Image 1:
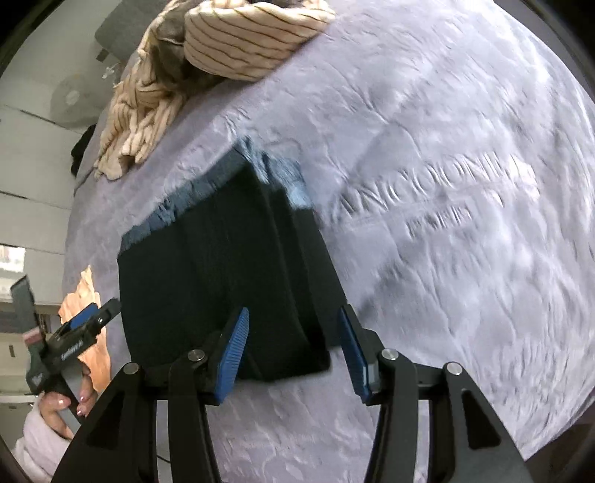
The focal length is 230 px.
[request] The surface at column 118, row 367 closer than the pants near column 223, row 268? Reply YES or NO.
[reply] NO
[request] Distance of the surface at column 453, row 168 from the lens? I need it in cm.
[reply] roughly 15 cm
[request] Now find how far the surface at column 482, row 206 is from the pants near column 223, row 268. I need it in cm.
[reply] roughly 21 cm
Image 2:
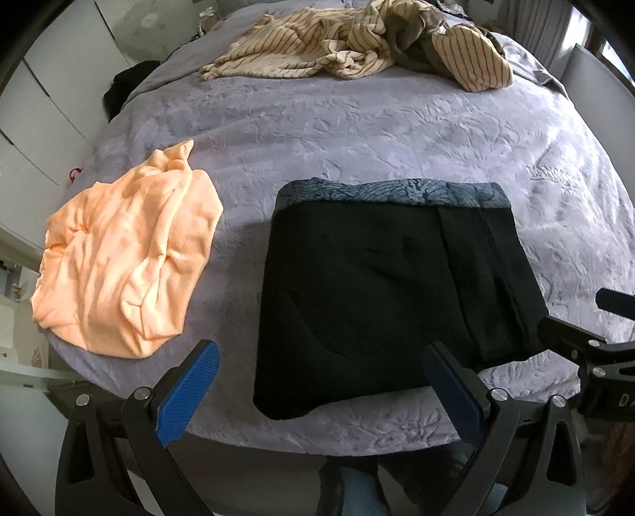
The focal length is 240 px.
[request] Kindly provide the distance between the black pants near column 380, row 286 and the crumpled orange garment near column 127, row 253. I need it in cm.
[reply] roughly 34 cm
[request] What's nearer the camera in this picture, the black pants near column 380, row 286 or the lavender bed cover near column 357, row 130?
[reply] the black pants
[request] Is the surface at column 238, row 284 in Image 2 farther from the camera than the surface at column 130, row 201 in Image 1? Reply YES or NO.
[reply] NO
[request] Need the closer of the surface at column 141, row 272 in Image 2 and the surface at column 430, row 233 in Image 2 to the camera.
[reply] the surface at column 430, row 233 in Image 2
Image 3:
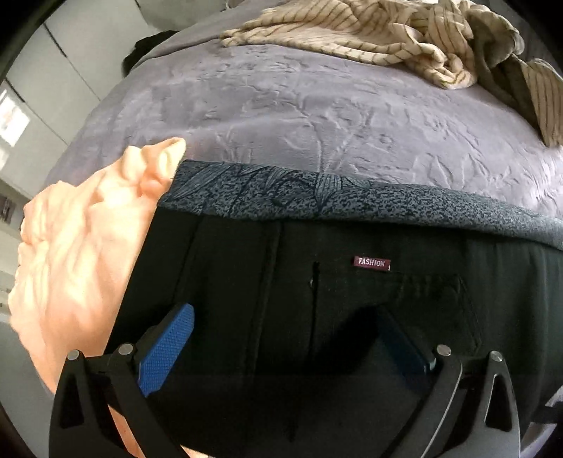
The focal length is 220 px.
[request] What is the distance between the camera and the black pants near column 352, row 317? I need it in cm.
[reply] roughly 10 cm
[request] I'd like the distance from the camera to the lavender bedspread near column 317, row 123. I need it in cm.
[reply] roughly 16 cm
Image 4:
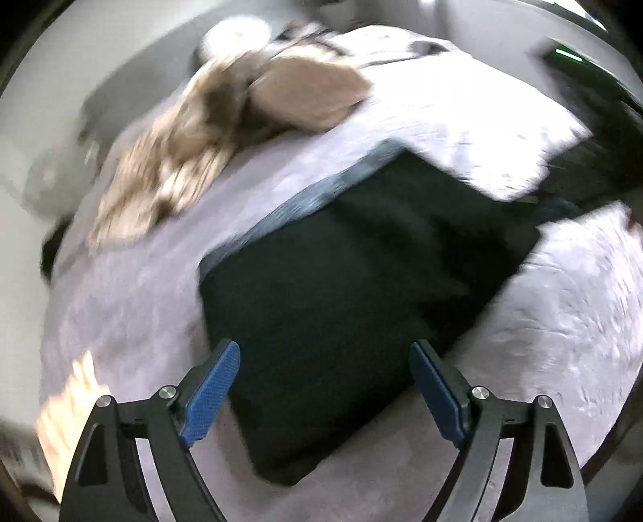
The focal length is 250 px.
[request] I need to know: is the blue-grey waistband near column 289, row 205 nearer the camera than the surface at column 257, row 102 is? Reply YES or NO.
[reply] YES
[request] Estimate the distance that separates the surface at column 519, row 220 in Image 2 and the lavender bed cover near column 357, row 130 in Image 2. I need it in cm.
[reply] roughly 27 cm
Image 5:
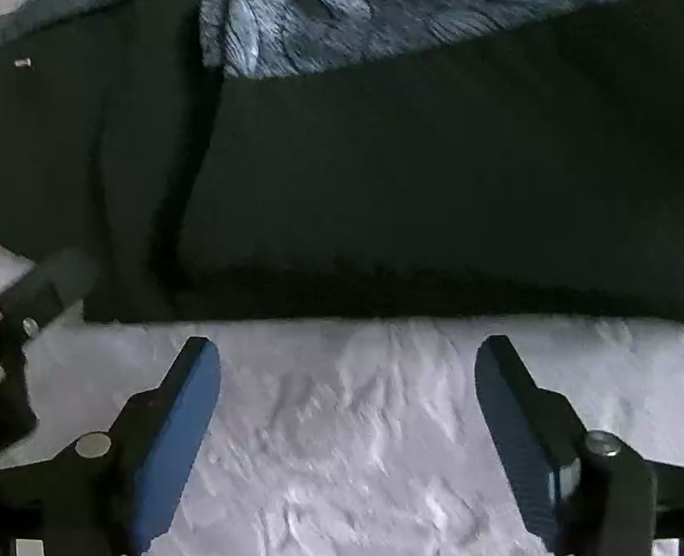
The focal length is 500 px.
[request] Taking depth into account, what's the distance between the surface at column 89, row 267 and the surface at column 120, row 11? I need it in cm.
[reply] roughly 18 cm
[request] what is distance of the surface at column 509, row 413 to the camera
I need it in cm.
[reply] roughly 10 cm
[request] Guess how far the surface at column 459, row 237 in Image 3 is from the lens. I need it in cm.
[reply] roughly 11 cm
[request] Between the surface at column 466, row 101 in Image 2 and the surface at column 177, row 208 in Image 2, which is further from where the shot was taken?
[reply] the surface at column 466, row 101 in Image 2
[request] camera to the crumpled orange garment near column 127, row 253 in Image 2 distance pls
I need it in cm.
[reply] roughly 27 cm
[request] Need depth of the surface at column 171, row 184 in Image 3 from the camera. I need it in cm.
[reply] roughly 15 cm
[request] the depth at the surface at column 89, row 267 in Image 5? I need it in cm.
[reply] roughly 16 cm
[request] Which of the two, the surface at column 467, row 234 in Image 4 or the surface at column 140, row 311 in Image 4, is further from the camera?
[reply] the surface at column 140, row 311 in Image 4
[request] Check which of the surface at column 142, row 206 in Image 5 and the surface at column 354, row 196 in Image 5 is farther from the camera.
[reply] the surface at column 142, row 206 in Image 5
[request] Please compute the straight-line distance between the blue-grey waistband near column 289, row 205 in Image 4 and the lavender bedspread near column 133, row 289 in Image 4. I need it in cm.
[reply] roughly 29 cm
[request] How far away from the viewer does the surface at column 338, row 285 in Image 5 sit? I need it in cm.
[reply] roughly 19 cm
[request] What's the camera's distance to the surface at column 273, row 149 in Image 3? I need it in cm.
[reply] roughly 16 cm
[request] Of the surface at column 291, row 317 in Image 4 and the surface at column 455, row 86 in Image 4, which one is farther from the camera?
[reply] the surface at column 455, row 86 in Image 4
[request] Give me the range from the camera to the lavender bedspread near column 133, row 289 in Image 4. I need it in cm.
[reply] roughly 30 cm
